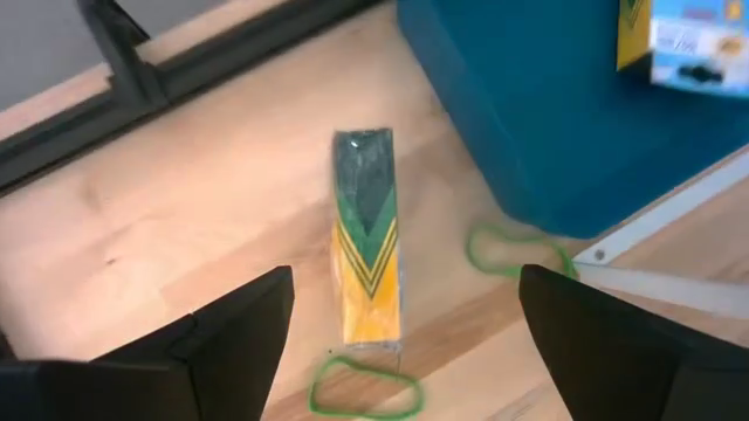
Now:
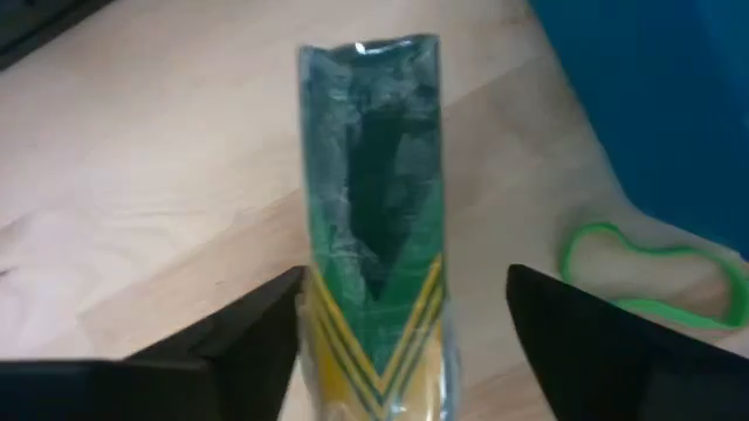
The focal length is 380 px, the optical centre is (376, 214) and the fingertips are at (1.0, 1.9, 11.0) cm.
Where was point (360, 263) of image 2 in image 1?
[361, 219]
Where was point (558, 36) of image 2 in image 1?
[456, 122]
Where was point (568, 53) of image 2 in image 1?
[461, 131]
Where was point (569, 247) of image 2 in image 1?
[470, 240]
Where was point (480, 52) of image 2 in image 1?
[415, 129]
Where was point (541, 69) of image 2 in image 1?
[449, 138]
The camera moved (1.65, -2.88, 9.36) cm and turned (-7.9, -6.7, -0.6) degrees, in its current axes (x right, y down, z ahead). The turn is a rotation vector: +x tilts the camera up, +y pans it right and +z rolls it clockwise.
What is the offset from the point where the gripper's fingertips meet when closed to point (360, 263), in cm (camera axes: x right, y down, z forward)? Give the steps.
Same point in image 1: (361, 219)
Lens distortion: small
Without the rotation = (361, 219) rotated by (7.9, 6.7, 0.6) degrees = (406, 166)
Shift in y = 166 - 263 = -97 px
Pixels from centre = 166 - 214 = -48 px
Depth = (focal length × move down - pixels from centre × move ahead) / shift = (380 × (-2.88) - (-48) × 9.36) / (-97) = (-1094.4 - (-449.28)) / (-97) = -645.12 / (-97) = 6.7 cm
Right of the camera = (x - centre x) × depth / focal length = (360 - 376) × 6.7 / 380 = -0.3 cm
Down from the camera = (y - centre y) × depth / focal length = (263 - 214) × 6.7 / 380 = 0.9 cm
Offset = (right, down, depth) - fingertips = (-0.3, 0.9, 6.7) - (1.0, 1.9, 11.0) = (-1.3, -1.0, -4.3) cm
Would the fingertips close on that exact spot? no
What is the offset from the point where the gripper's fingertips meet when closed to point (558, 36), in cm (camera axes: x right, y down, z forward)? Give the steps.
Same point in image 1: (456, 122)
Lens distortion: small
Without the rotation = (456, 122) rotated by (7.9, 6.7, 0.6) degrees = (510, 61)
Shift in x = 510 - 558 = -48 px
Pixels from centre = 510 - 376 = 134 px
Depth = (focal length × move right - pixels from centre × move ahead) / shift = (380 × 1.65 - 134 × 9.36) / (-48) = (627 - 1254.24) / (-48) = -627.24 / (-48) = 13.1 cm
Right of the camera = (x - centre x) × depth / focal length = (558 - 376) × 13.1 / 380 = 6.3 cm
Down from the camera = (y - centre y) × depth / focal length = (36 - 214) × 13.1 / 380 = -6.1 cm
Offset = (right, down, depth) - fingertips = (6.3, -6.1, 13.1) - (1.0, 1.9, 11.0) = (5.3, -8.0, 2.1) cm
Would the fingertips close on that exact spot? no
